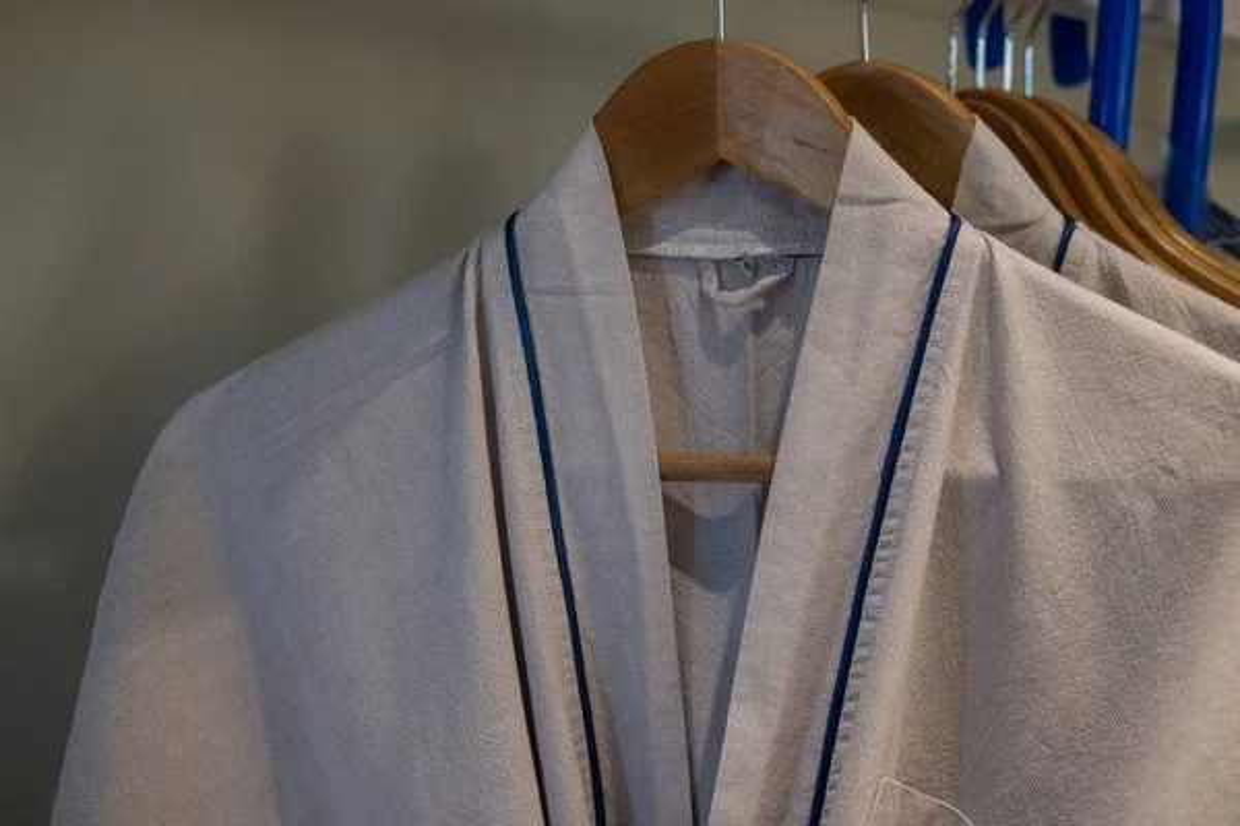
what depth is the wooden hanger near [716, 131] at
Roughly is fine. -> 63 centimetres.
